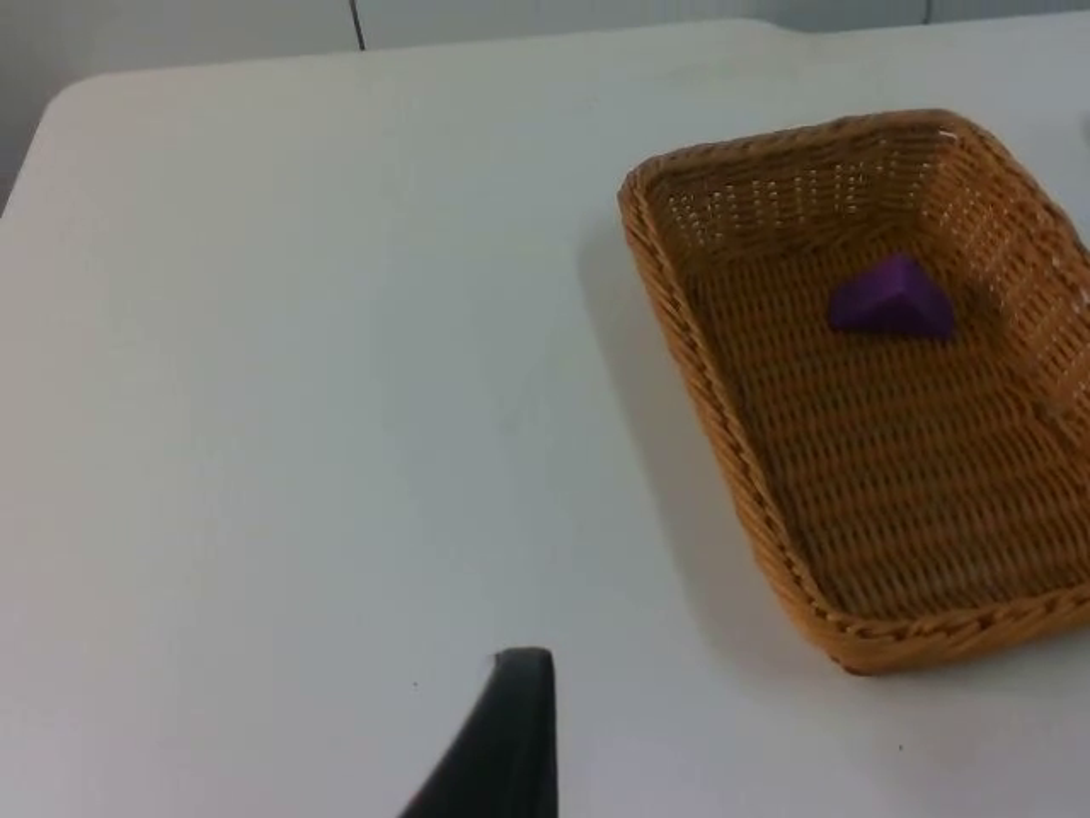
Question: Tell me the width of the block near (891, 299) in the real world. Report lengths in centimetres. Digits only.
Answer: 4.0

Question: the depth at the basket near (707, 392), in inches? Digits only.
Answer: 17.7

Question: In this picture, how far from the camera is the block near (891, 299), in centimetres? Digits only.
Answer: 51.5

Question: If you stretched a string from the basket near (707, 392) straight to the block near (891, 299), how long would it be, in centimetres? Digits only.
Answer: 12.8

